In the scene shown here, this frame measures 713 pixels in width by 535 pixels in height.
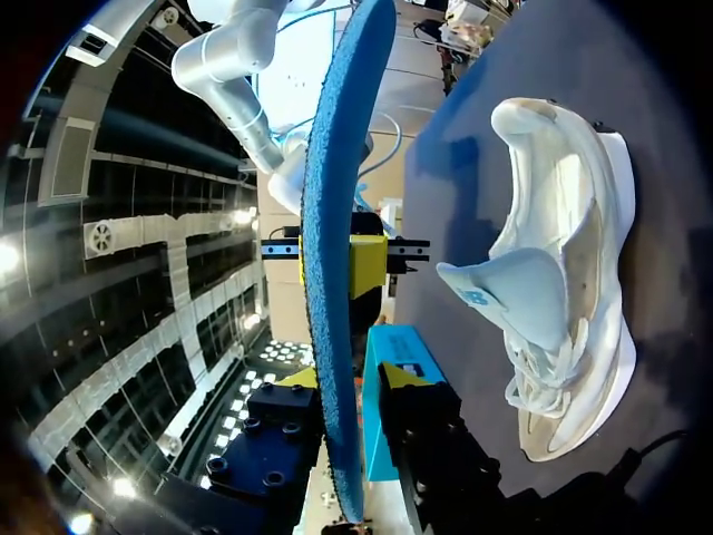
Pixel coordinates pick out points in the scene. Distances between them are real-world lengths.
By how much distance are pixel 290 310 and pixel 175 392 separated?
14.416 feet

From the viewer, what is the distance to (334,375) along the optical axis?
6.2 centimetres

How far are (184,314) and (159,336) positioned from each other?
901 mm

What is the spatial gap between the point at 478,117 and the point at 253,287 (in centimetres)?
724.0

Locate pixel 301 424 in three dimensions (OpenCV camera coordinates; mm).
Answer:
(-18, 51, 66)

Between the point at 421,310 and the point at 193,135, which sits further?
the point at 193,135

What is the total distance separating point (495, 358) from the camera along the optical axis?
27.7 cm

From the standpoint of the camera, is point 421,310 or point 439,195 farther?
point 421,310

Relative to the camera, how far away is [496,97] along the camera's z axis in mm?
241

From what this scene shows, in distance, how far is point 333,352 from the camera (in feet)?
0.20

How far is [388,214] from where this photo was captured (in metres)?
1.68

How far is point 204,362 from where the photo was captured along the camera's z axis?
501.9 centimetres

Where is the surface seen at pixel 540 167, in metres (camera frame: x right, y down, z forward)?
(0.154, -0.087, 0.134)

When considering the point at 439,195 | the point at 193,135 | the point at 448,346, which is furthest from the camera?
the point at 193,135

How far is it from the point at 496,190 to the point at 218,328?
697.8 cm

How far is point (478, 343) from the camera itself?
33.0 cm

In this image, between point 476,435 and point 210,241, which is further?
point 210,241

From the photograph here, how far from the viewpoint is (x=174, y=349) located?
3.98 m

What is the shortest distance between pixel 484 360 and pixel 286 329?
257.7 centimetres

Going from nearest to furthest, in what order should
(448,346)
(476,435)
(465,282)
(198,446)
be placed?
(465,282) → (476,435) → (448,346) → (198,446)

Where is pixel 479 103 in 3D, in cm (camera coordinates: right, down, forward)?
(22.3, -30.3, 29.4)

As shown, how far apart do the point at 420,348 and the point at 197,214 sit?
5749 mm

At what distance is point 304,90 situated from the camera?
4.561 feet
